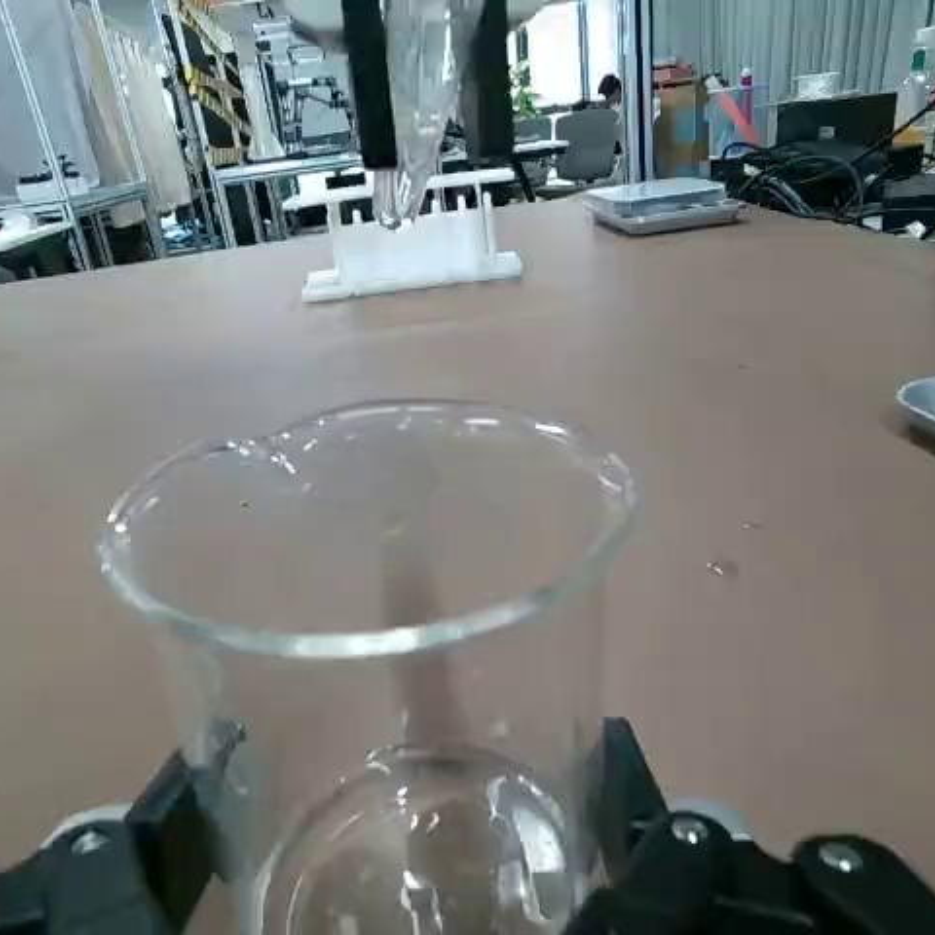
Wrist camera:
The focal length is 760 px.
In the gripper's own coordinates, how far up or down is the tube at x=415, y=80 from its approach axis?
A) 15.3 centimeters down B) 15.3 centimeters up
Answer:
B) 15.3 centimeters up
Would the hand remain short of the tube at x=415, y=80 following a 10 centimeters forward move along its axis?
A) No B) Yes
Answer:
A) No
